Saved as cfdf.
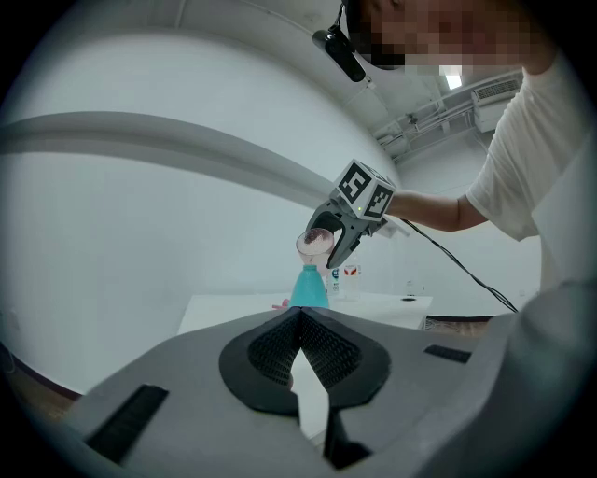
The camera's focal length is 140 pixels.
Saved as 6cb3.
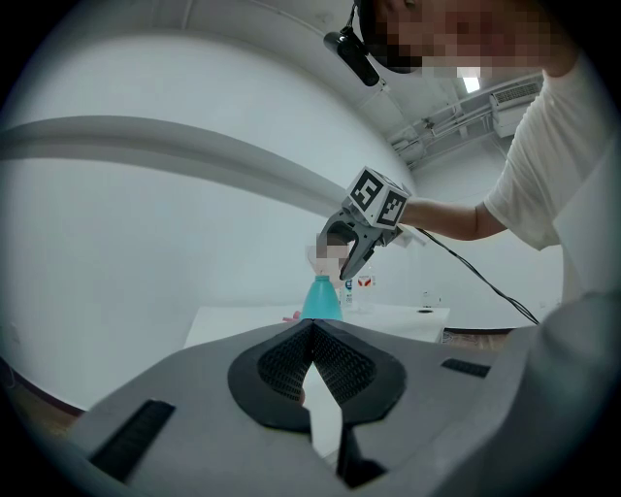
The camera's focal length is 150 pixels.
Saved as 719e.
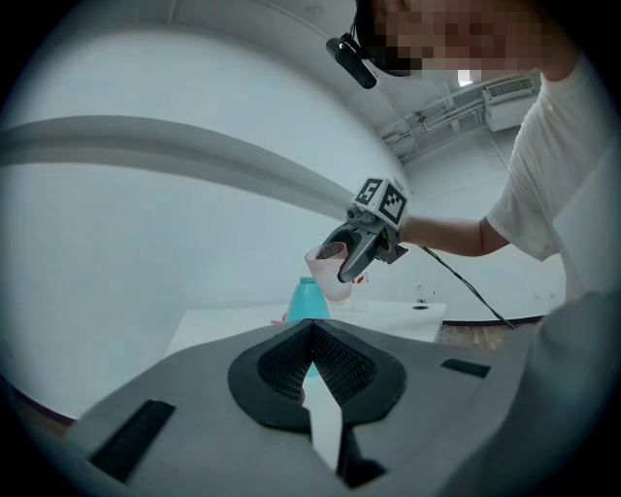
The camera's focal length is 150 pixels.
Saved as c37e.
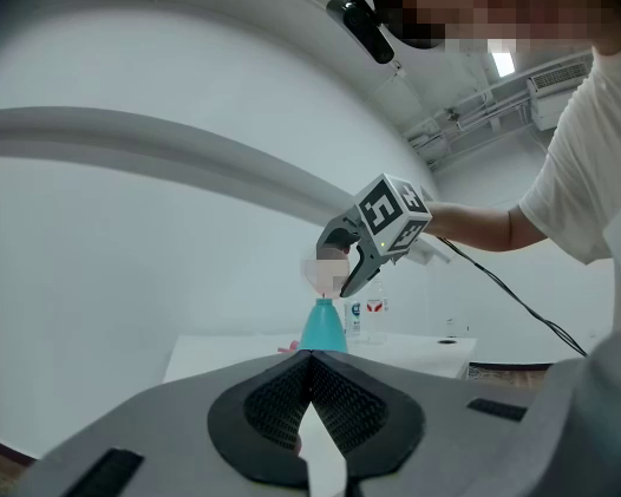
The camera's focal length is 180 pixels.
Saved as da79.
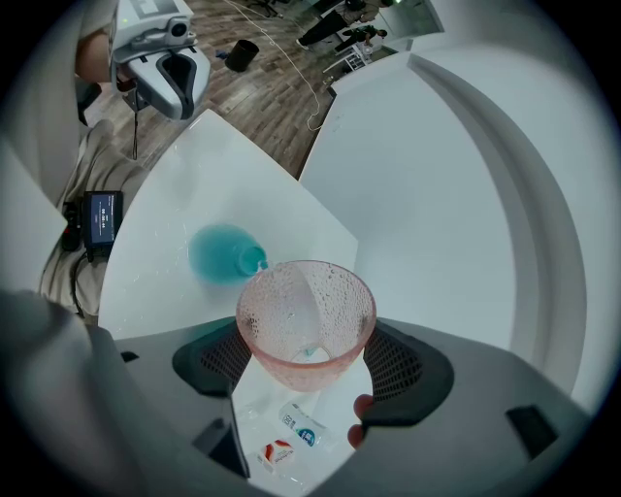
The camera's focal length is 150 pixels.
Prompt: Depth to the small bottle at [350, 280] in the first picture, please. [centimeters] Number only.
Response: 54.5

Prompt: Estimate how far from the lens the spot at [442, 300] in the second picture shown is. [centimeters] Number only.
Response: 181.3

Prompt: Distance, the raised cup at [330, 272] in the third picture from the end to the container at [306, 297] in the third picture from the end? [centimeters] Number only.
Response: 6.3

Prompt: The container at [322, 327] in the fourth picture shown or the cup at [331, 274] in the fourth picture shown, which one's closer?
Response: container

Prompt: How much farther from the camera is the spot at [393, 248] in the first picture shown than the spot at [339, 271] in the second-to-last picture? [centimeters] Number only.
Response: 161.9

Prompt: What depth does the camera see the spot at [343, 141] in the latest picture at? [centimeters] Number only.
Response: 109.6

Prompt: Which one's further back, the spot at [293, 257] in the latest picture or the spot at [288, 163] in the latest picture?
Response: spot at [288, 163] in the latest picture

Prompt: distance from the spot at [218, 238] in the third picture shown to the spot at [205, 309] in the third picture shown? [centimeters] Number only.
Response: 31.5

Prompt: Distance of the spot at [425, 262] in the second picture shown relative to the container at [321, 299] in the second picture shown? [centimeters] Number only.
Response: 279.8

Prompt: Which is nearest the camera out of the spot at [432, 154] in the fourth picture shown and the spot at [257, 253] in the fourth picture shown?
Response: spot at [257, 253] in the fourth picture shown

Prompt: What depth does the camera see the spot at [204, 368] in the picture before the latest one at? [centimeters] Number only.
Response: 25.9

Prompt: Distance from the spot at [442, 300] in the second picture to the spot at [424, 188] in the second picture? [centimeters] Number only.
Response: 216.6

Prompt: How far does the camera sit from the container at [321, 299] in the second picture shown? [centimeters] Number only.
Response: 22.5

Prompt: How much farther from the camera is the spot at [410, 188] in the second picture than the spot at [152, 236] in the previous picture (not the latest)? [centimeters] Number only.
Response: 165.3

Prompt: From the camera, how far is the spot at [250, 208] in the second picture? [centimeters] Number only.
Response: 72.6

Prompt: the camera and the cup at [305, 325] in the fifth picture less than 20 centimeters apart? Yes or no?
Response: Yes.

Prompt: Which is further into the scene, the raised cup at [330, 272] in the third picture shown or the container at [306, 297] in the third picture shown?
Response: raised cup

